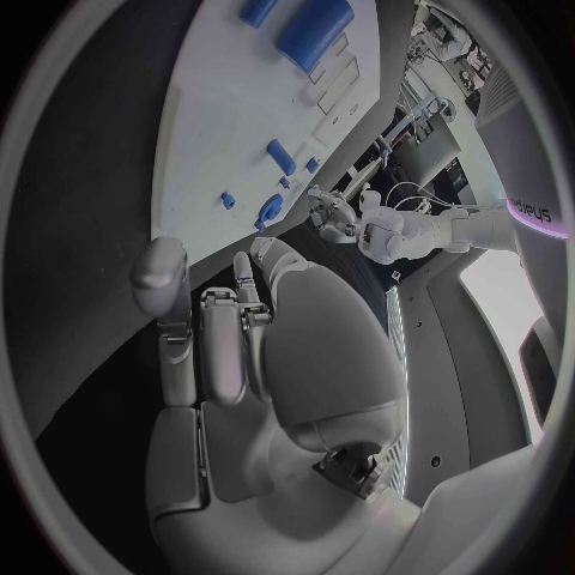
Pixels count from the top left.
Report the depth value at the point at x=169, y=137.
Answer:
2.9 in.
From the point at x=218, y=173, how far is the point at x=261, y=221?
Answer:
8.0 in.
Estimate, in the real 3D scene, the distance from the point at x=264, y=152 to the point at x=192, y=255.
Answer:
6.5 in.
What's the depth of the point at x=264, y=152 in this frame?
Answer:
6.5 in.
Please estimate how far the point at x=169, y=137 lies from the point at x=153, y=223.
Answer:
3.2 in.
Compute the depth of the point at x=192, y=255 in camera coordinates.
Answer:
9.2 in.
What's the distance from my viewpoint to the point at x=218, y=173?
Answer:
5.3 in.
